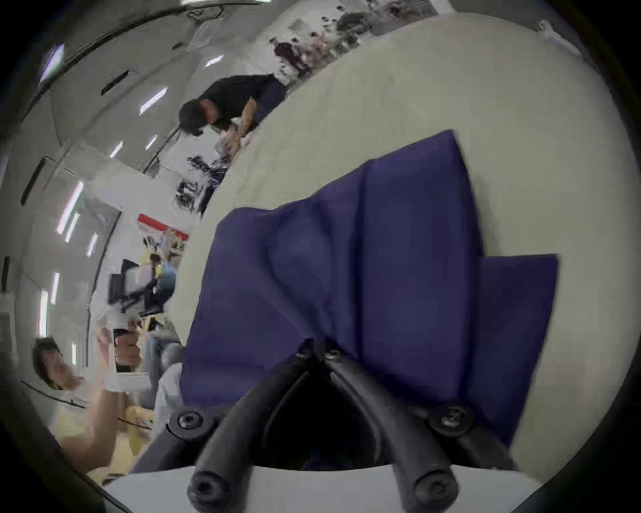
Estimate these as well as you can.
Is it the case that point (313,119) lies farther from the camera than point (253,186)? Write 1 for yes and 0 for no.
0
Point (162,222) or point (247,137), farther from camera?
Point (162,222)
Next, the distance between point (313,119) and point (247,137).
0.781 m
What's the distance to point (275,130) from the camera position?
0.484 m
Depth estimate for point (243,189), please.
0.443 m
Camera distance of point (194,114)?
0.767 m
